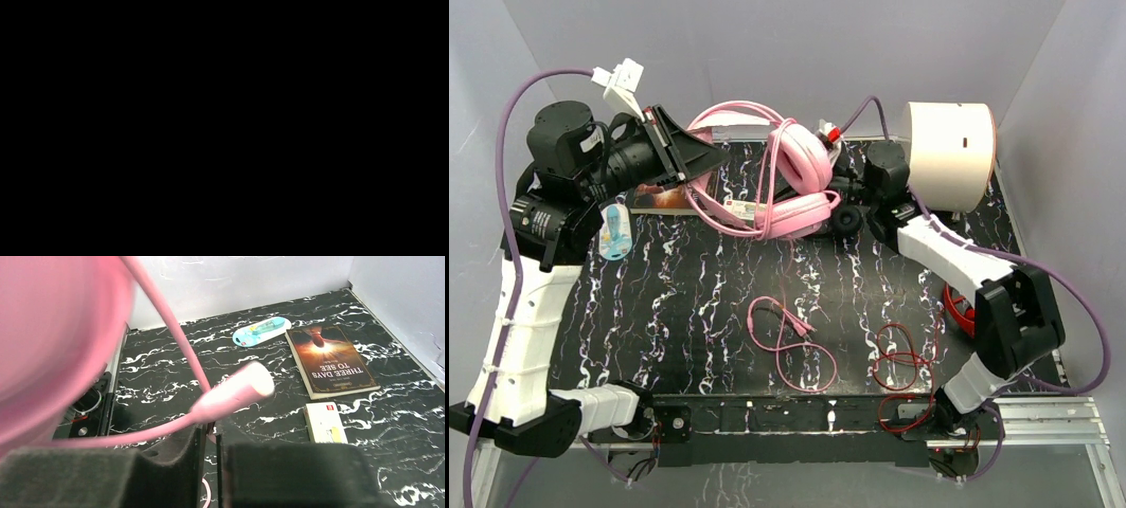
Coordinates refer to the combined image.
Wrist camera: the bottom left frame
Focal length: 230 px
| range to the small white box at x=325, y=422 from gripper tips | 32.9cm |
